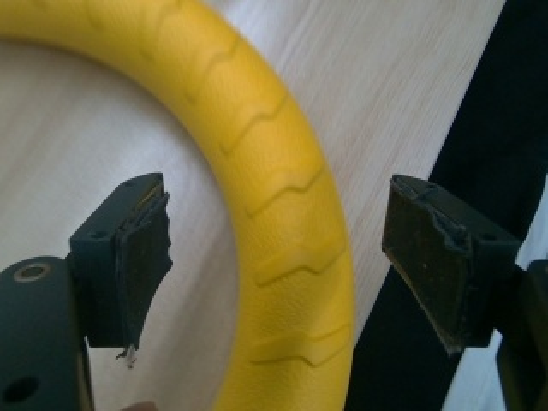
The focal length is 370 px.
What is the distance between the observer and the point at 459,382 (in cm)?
19.8

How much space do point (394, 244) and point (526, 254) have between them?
17.3 cm

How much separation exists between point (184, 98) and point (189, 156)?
36 mm

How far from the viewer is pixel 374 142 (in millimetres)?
181

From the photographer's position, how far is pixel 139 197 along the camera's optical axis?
8.9 centimetres

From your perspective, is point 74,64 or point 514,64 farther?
point 514,64

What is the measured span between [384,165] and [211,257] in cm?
9.2

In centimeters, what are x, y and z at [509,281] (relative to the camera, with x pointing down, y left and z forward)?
(1.5, -4.7, 7.6)

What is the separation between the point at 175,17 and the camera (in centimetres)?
12.7

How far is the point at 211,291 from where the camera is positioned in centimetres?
15.5

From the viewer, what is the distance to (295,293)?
119 mm

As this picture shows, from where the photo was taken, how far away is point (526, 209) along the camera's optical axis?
23.5 cm

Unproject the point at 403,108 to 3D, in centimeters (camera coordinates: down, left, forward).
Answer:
(-4.8, -6.4, 18.8)

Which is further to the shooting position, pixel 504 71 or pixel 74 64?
pixel 504 71

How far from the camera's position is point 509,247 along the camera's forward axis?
74 millimetres

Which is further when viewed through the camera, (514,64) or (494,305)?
(514,64)

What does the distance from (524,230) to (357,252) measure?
0.438ft
